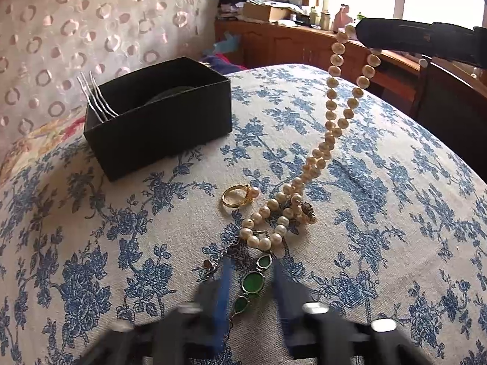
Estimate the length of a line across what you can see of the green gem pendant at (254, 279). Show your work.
True span ~ 1.3 cm
Edges: (249, 293), (257, 271)
Span in the image = sqrt((257 - 249)**2 + (293 - 271)**2) = 23 px
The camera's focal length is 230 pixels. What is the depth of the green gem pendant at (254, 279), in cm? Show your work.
Distance from the camera = focal length * true span / span in the image = 230 * 1.3 / 23 = 13.0 cm
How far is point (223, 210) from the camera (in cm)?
15.6
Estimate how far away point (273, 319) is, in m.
0.112
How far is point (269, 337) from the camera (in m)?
0.106
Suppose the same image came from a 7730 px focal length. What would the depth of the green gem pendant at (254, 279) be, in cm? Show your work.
Distance from the camera = focal length * true span / span in the image = 7730 * 1.3 / 23 = 436.9 cm
